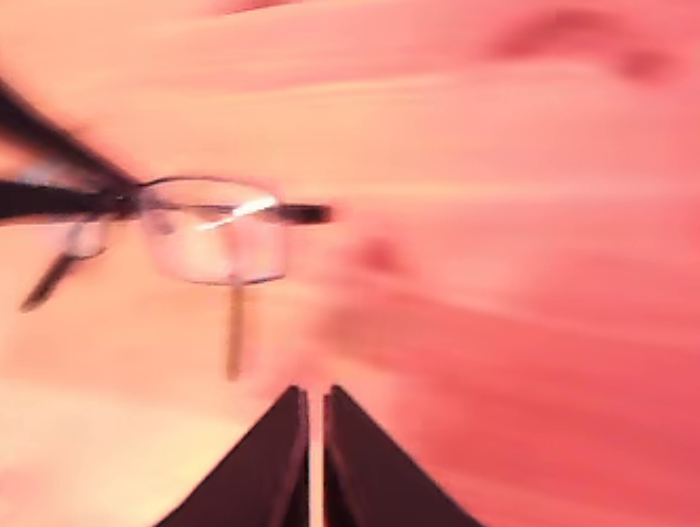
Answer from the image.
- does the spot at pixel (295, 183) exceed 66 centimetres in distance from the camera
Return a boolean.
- False
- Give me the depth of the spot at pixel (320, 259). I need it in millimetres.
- It's roughly 336 millimetres from the lens.
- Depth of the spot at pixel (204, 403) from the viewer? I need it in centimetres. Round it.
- Approximately 33 centimetres.
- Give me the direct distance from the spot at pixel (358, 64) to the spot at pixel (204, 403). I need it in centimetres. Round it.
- 14 centimetres
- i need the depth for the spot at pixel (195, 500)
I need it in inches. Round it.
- It's about 4 inches away.
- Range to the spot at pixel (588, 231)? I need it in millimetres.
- Roughly 284 millimetres from the viewpoint.
